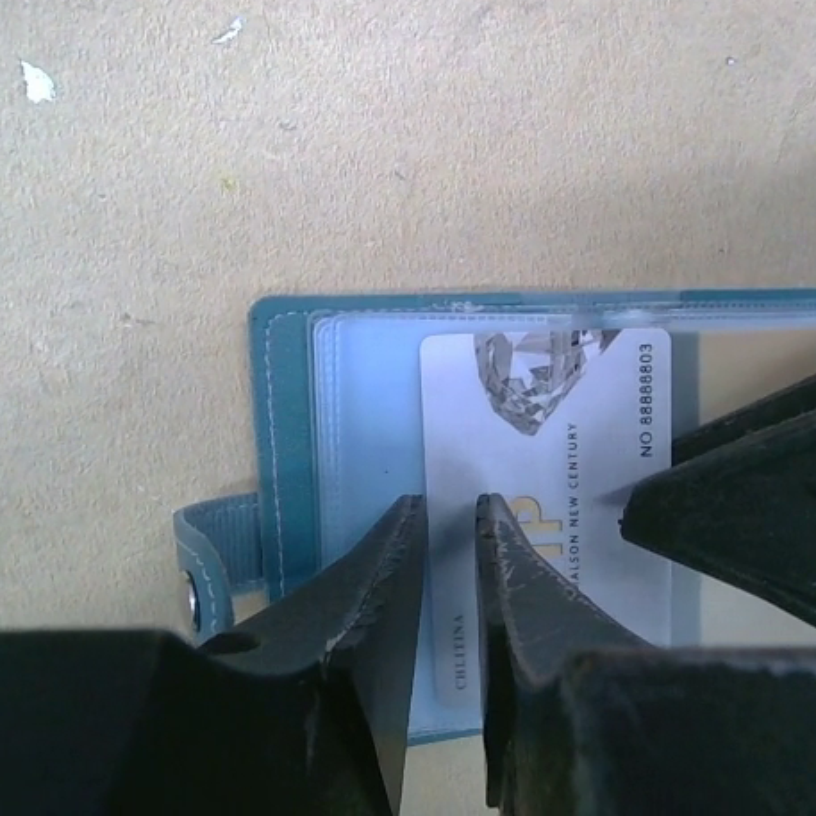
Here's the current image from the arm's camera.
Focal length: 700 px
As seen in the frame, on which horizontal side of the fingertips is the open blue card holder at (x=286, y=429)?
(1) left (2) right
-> (1)
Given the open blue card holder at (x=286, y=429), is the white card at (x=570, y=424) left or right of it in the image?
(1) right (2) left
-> (1)
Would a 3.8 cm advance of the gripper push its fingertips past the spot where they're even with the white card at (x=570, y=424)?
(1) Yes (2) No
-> (1)
